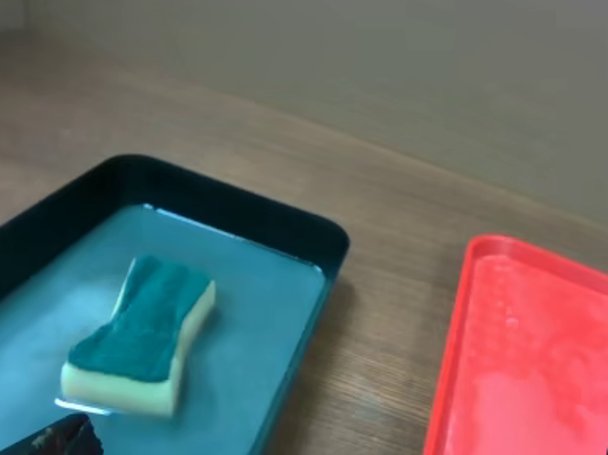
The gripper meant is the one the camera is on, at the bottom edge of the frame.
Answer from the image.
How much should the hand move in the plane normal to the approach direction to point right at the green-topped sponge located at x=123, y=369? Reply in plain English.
In the gripper's frame, pointing the fingers straight at the green-topped sponge located at x=123, y=369 calls for a shift of 11.2 centimeters to the left and 8.3 centimeters down.
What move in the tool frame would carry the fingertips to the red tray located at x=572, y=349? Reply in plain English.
In the end effector's own frame, reaching the red tray located at x=572, y=349 takes a move of 16.9 centimeters to the right, 16.3 centimeters down and 25.6 centimeters forward.
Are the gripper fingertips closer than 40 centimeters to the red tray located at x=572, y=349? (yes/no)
yes
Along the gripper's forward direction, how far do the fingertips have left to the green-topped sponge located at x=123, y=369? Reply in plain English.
The green-topped sponge located at x=123, y=369 lies ahead of the gripper tips, along the gripper axis, by 12.7 centimeters.
